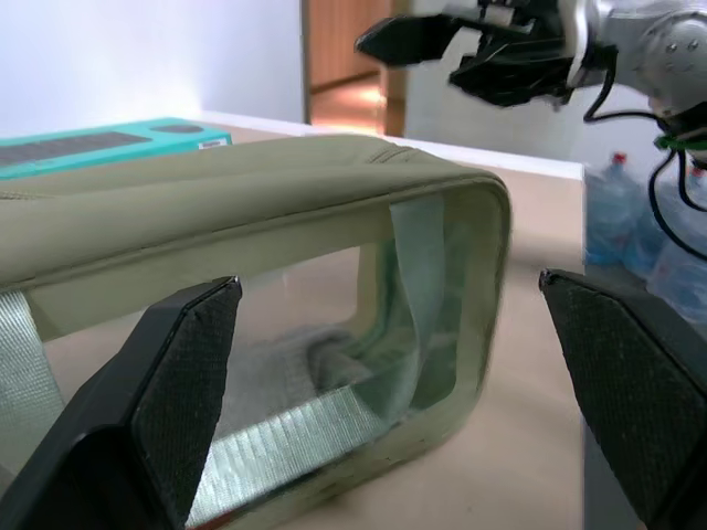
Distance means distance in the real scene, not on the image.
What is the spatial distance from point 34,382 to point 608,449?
0.139 metres

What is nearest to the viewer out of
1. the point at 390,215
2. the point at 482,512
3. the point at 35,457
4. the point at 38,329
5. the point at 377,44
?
the point at 35,457

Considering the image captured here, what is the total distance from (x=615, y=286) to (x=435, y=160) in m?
0.113

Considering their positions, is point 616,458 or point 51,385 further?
point 51,385

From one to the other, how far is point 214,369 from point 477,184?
0.127 meters

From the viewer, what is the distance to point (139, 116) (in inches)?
31.62

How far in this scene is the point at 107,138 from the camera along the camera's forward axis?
56.1 centimetres

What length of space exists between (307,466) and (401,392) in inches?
2.13

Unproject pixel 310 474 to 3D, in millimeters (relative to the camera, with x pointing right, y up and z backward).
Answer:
(-20, -95, -196)

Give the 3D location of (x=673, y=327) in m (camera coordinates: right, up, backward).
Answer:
(0.051, -0.010, -0.068)

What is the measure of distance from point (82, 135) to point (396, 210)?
57.9 cm

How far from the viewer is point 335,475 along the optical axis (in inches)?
8.07

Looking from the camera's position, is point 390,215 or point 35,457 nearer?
point 35,457

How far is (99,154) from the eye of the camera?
502 millimetres

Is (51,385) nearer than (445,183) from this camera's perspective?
Yes

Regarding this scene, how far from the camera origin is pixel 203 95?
918 millimetres

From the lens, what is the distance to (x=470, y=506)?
0.209 m

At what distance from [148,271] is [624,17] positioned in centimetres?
31.2

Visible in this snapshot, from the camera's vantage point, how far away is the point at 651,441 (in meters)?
0.066

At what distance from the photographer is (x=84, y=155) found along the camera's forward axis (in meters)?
0.497

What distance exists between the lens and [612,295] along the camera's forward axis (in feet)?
0.258

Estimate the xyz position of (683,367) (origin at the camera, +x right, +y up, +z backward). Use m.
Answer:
(0.046, -0.014, -0.061)

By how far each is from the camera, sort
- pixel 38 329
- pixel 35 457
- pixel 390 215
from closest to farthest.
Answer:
pixel 35 457 → pixel 38 329 → pixel 390 215
